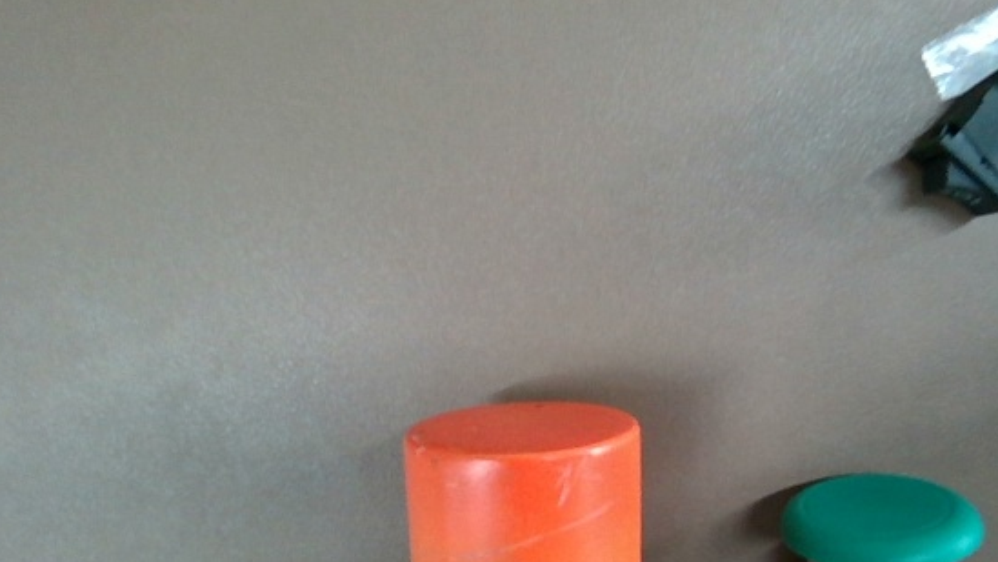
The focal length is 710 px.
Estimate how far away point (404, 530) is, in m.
0.168
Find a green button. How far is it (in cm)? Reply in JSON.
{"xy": [882, 530], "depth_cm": 14.1}
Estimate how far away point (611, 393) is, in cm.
16.2
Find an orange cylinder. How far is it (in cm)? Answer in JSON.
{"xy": [522, 490], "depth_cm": 11.5}
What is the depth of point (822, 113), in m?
0.151
